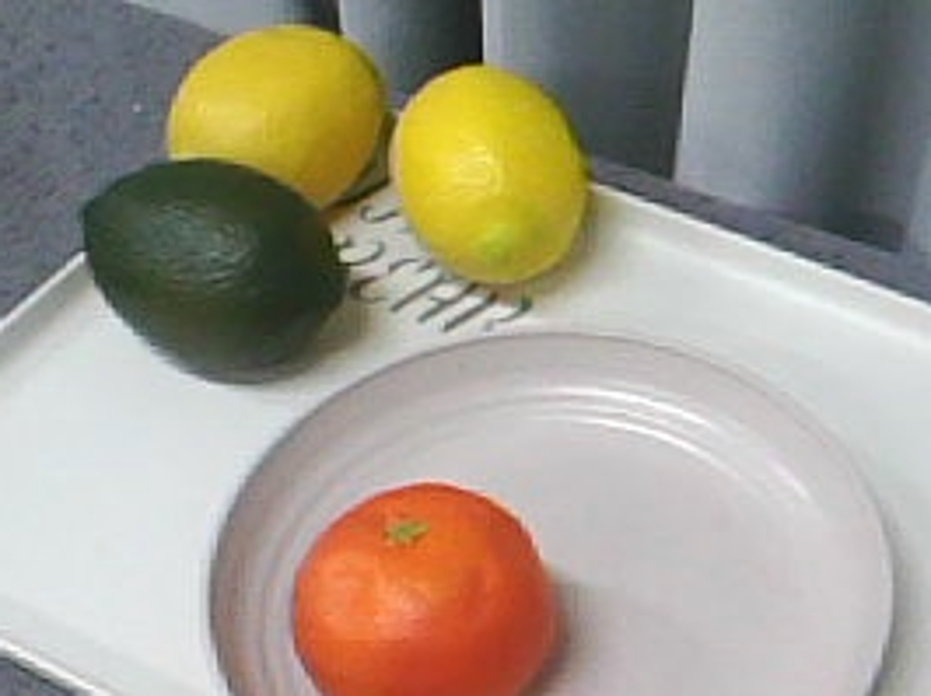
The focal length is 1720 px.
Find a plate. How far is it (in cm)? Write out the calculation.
Pixel: (712, 536)
Opposite edges: (211, 601), (890, 601)
Size in the image = 890 − 211 = 679 px
Physical size ≈ 19.6 cm
Distance from the camera = focal length × physical size / size in the image = 1720 × 19.6 / 679 = 49.6 cm
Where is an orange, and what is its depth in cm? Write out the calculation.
Pixel: (425, 592)
Opposite edges: (306, 671), (538, 555)
Size in the image = √((538 − 306)² + (671 − 555)²) = 259 px
Physical size ≈ 6.9 cm
Distance from the camera = focal length × physical size / size in the image = 1720 × 6.9 / 259 = 45.8 cm
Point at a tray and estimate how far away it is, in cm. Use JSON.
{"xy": [43, 501], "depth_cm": 54.9}
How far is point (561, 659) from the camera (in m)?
0.51
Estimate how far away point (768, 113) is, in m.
0.63
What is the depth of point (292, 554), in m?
0.53
